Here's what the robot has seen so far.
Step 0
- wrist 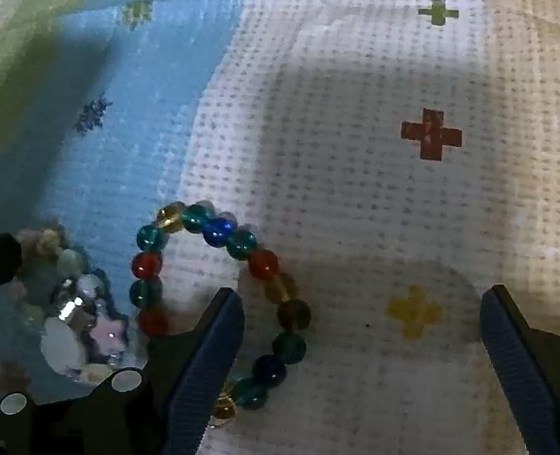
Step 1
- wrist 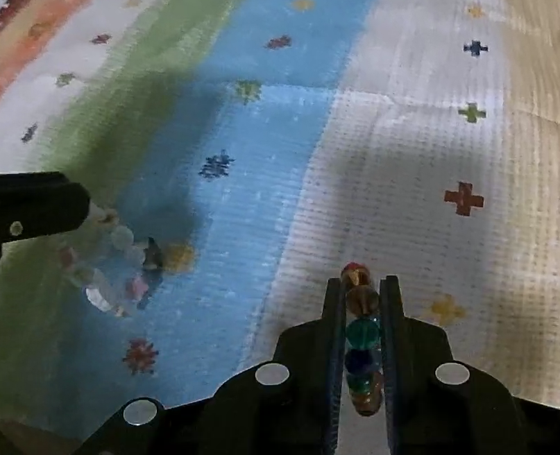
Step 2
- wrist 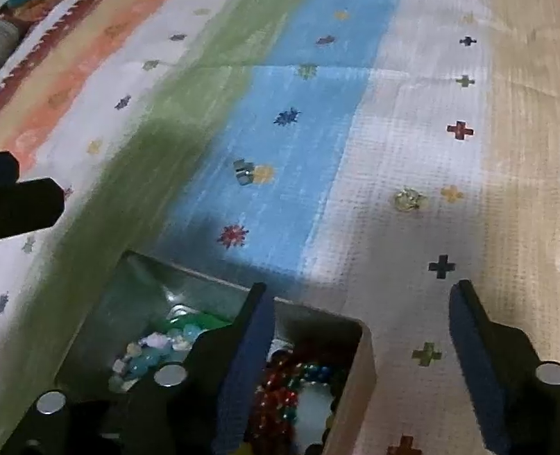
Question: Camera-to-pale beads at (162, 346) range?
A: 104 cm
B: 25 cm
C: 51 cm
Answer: B

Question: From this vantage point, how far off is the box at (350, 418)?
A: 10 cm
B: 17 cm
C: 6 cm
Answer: B

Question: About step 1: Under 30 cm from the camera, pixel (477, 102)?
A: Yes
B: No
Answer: A

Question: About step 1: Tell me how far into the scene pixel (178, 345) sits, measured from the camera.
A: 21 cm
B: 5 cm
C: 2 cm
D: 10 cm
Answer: A

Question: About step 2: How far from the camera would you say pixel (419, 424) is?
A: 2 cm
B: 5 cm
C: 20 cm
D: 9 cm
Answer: C

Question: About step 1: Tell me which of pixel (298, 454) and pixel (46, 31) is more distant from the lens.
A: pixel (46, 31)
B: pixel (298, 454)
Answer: A

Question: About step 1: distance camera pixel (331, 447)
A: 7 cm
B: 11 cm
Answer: A

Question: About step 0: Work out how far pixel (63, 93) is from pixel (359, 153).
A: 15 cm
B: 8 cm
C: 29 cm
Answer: A

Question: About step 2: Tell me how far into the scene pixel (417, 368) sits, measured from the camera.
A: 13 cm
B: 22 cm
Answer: B

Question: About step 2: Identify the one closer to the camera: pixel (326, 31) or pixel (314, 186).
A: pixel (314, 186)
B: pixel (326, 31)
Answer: A

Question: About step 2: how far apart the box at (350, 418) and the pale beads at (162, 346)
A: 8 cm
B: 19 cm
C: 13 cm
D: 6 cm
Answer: C

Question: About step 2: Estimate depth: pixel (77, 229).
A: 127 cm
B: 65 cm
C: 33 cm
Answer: C

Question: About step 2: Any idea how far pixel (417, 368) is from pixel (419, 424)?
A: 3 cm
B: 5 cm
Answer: A

